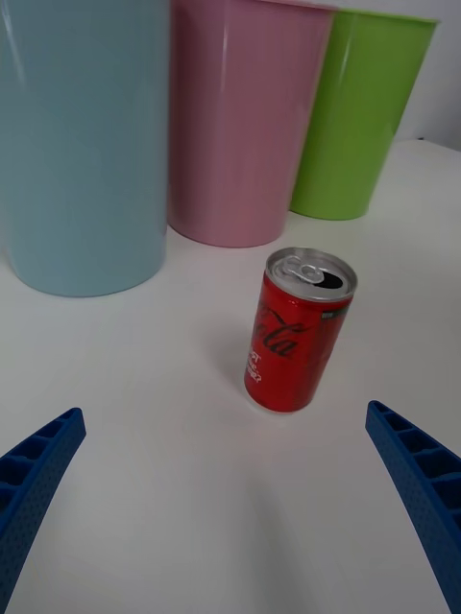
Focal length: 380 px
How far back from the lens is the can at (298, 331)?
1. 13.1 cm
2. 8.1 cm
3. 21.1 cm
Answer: 3
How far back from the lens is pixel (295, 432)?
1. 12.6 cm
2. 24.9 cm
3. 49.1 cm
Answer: 2
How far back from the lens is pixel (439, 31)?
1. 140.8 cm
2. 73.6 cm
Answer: 2
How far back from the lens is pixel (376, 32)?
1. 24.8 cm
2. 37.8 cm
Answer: 2
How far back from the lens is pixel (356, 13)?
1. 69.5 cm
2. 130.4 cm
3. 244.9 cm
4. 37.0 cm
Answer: 4
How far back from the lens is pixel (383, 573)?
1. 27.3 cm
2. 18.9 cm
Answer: 2
